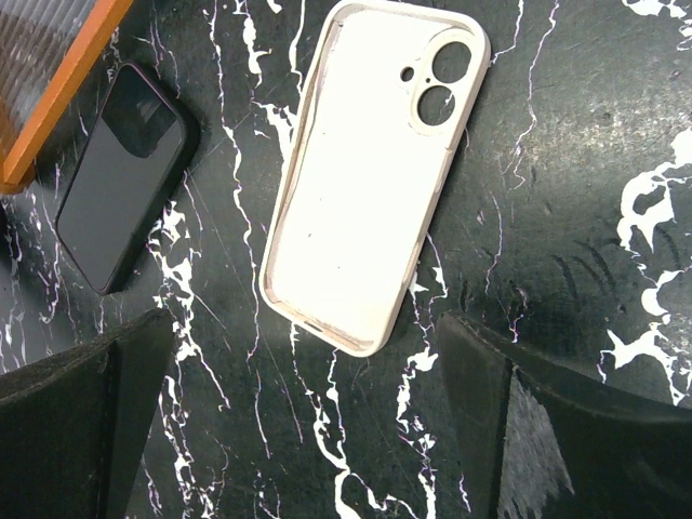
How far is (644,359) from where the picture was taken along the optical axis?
173 mm

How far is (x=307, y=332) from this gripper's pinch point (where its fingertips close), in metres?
0.101

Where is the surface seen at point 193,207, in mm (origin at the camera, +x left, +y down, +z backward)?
(92, -31, -279)

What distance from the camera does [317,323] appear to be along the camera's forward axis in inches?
9.37

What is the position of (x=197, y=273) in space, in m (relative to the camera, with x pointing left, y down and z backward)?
(0.091, 0.008, -0.284)

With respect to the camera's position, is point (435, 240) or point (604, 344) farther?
point (435, 240)

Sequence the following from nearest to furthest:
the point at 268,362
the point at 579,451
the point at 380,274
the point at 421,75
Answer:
1. the point at 579,451
2. the point at 421,75
3. the point at 380,274
4. the point at 268,362

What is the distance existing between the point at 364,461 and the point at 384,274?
3.93 inches

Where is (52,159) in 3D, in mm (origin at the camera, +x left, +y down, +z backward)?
(226, -77, -349)

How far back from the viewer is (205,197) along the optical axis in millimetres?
272

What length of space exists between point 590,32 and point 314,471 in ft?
0.791

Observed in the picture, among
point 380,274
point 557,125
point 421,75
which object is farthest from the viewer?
point 380,274

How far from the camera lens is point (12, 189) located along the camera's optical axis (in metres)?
0.342

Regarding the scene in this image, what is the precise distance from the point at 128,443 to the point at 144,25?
0.260 metres

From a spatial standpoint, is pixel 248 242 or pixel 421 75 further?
pixel 248 242

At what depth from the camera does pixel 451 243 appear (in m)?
0.203

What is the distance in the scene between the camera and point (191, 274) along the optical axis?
0.938ft

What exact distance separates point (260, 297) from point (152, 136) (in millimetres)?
114

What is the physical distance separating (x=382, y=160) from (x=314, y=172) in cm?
3.7

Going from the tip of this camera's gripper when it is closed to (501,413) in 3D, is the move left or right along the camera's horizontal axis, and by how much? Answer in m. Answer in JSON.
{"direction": "right", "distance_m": 0.046}

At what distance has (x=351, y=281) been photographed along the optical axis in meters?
0.227

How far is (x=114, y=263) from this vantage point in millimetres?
308

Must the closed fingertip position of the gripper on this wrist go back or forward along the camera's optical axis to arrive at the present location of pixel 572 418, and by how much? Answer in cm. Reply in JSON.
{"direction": "back", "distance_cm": 7.8}

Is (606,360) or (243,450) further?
(243,450)

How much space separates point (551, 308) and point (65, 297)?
0.355 m

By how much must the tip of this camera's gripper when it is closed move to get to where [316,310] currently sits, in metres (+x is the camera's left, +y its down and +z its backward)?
(0.002, 0.007, -0.091)

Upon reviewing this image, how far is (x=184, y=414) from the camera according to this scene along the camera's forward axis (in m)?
0.308
